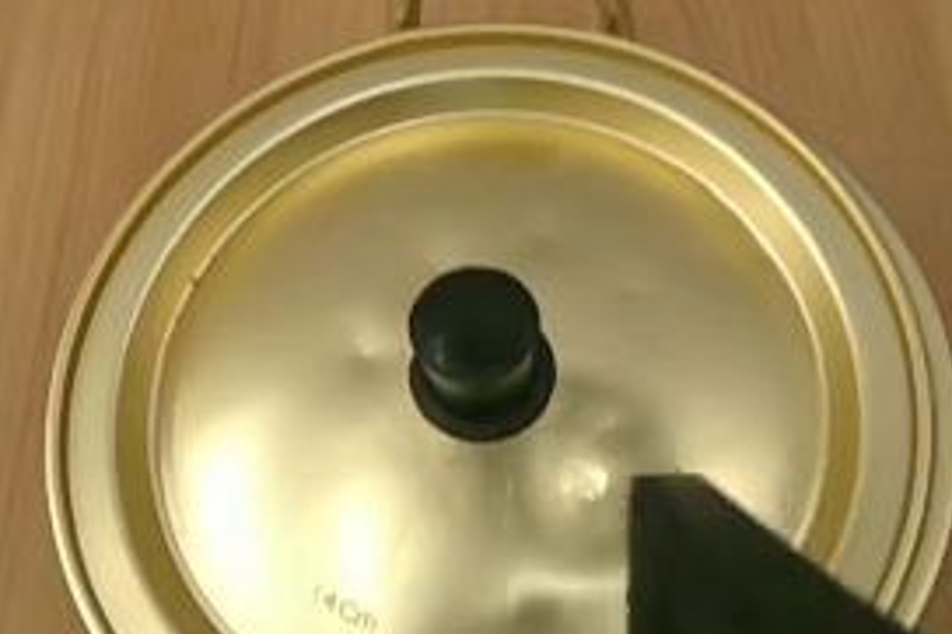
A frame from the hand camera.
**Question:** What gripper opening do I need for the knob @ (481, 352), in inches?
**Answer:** 1.0 in

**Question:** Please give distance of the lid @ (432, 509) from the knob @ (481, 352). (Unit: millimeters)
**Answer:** 31 mm

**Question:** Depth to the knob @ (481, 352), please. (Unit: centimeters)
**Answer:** 24.3 cm

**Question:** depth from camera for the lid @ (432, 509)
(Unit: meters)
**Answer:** 0.249 m

